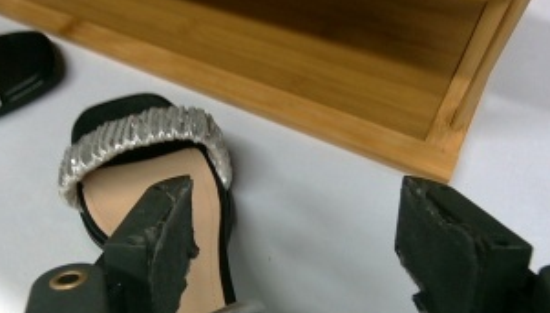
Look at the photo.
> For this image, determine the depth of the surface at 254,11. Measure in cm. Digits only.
32.9
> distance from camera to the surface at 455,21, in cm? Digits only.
30.5
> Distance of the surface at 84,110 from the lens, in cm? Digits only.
26.2
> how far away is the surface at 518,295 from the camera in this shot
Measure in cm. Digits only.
6.9
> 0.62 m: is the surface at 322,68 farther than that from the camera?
Nope
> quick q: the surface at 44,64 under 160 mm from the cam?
Nope
